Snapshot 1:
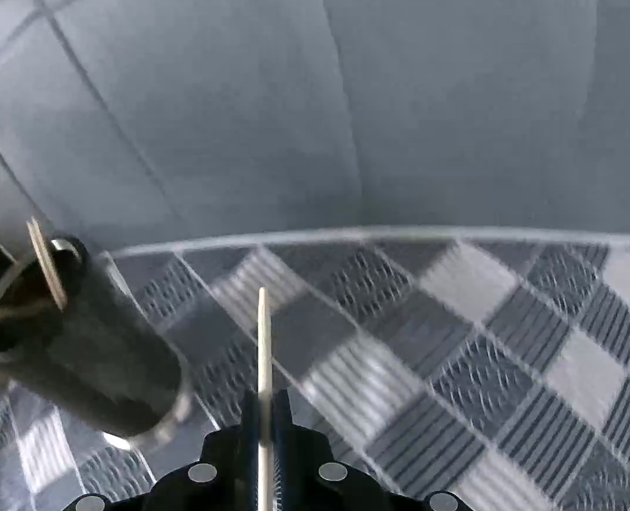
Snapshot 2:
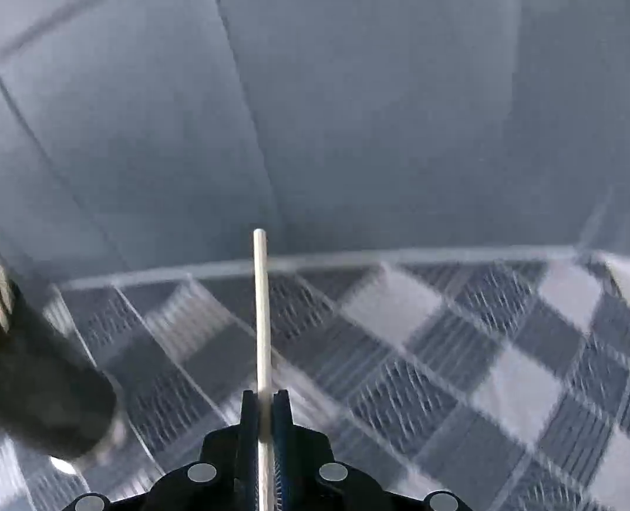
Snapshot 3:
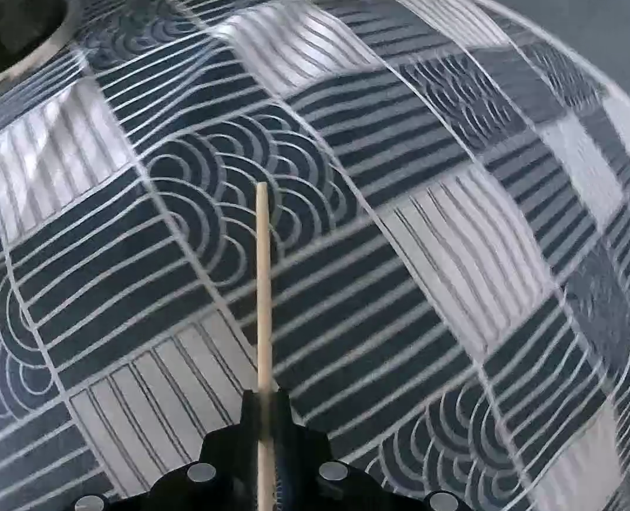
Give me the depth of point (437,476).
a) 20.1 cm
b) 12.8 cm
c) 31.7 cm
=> b
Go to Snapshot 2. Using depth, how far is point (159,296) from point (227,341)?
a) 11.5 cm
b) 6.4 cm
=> a
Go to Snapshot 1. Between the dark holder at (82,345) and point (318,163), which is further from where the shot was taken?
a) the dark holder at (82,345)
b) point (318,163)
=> b
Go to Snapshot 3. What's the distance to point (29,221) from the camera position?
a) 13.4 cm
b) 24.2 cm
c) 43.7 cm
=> a
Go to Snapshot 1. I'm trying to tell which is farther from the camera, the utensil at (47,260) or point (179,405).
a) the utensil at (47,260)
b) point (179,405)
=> b
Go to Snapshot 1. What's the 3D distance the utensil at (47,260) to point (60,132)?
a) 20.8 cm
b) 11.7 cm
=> a
